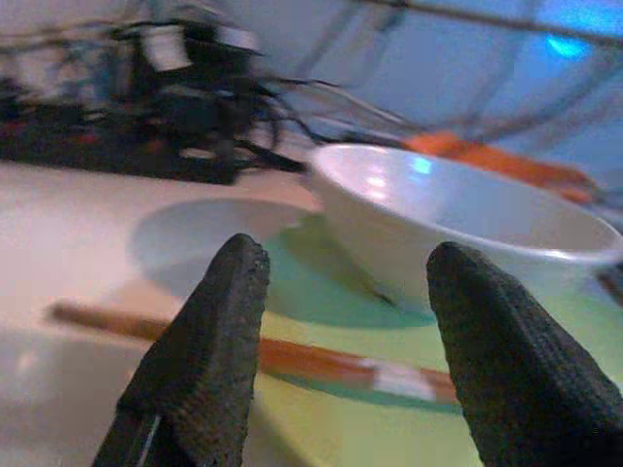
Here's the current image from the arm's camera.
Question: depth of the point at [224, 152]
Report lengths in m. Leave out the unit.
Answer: 0.353

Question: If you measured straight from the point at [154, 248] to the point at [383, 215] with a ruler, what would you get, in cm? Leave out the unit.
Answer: 14.8

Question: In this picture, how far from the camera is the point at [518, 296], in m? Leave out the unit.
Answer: 0.073

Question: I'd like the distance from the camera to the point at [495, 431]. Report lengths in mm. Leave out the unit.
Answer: 68

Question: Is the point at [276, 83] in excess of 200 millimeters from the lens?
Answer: Yes.

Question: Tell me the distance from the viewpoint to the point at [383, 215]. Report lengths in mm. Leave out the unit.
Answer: 148

